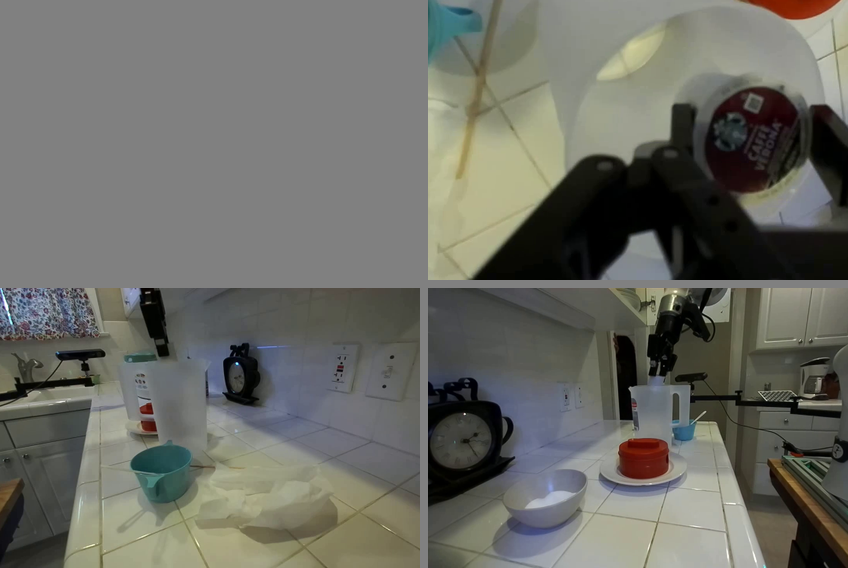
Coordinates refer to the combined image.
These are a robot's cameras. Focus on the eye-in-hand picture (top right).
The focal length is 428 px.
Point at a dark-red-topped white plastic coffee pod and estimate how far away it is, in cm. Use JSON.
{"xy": [753, 139], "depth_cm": 15.6}
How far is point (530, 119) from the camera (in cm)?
37.6
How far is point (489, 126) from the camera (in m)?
0.365
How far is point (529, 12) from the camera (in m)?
0.339
